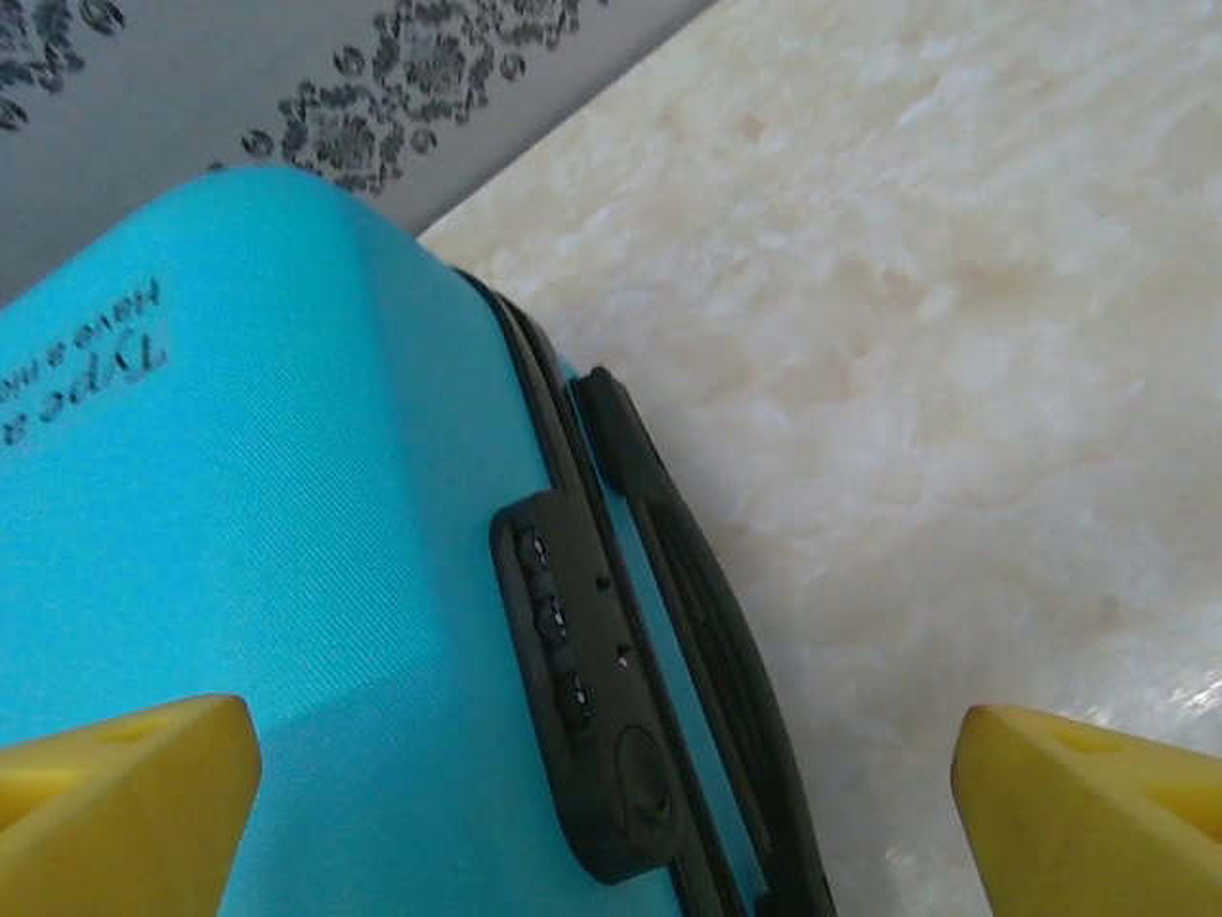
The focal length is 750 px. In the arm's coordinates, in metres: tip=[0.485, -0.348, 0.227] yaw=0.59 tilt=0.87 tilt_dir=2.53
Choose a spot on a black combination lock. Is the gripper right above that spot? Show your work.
Black combination lock: pixel (583, 690)
Going straight down, the gripper lands at: (820, 734)
Offset right in the picture ≈ -0.024 m
Offset up in the picture ≈ 0.009 m
Picture right, in the arm's axes = (cos(yaw), sin(yaw)) = (cos(0.59), sin(0.59)) = (0.831, 0.556)
Picture up, in the arm's axes = (-sin(yaw), cos(yaw)) = (-0.556, 0.831)
Move = offset right * picture right + offset up * picture up = -0.024 * (0.831, 0.556) + 0.009 * (-0.556, 0.831) = (-0.025, -0.006) m
New position = tip + move = (0.485, -0.348) + (-0.025, -0.006) = (0.460, -0.354) m
Distance to move = sqrt((-0.025)^2 + (-0.006)^2) = 0.026 m
Lined up (within 0.02 m)? 0.026 >= 0.02, so no
